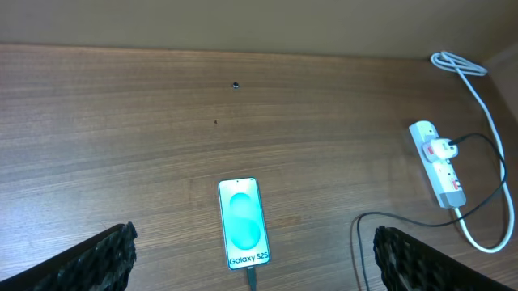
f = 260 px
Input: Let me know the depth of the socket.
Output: Looks like 576 millimetres.
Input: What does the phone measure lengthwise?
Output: Roughly 144 millimetres.
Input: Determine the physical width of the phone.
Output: It's about 71 millimetres across.
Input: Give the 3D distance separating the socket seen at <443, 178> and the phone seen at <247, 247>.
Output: It comes to 462 millimetres.
